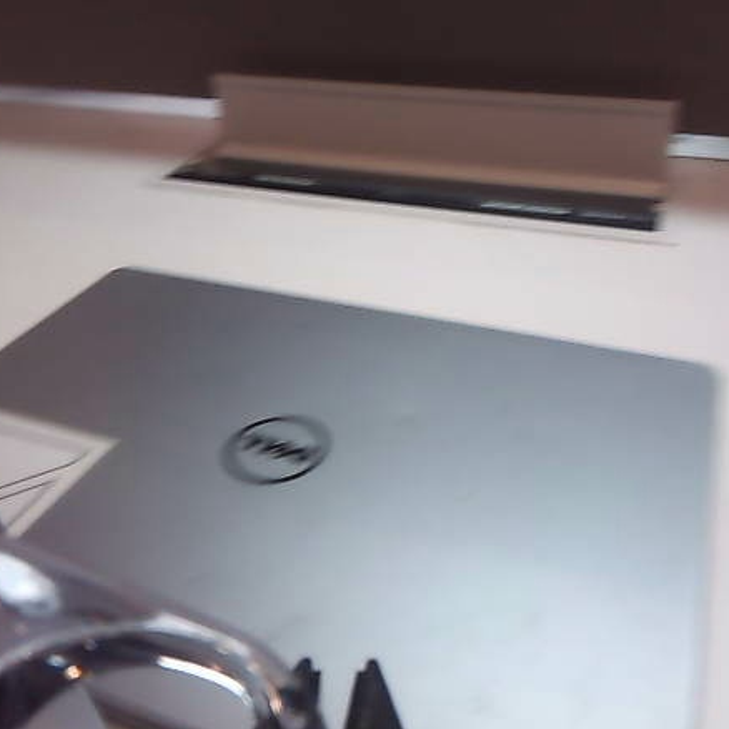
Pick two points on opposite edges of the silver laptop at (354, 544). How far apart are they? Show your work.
True span ≈ 22.7 cm
Opposite edges: (64, 496), (702, 603)
Span in pixels = √((702 − 64)² + (603 − 496)²) = 647 px
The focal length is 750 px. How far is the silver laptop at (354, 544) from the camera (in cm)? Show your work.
Distance = focal length × true span / span in pixels = 750 × 22.7 / 647 = 26.3 cm
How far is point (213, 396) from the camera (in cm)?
33.0
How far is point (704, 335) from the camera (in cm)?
39.2
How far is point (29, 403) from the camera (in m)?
0.330
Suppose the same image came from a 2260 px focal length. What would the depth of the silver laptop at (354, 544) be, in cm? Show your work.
Distance = focal length × true span / span in pixels = 2260 × 22.7 / 647 = 79.3 cm
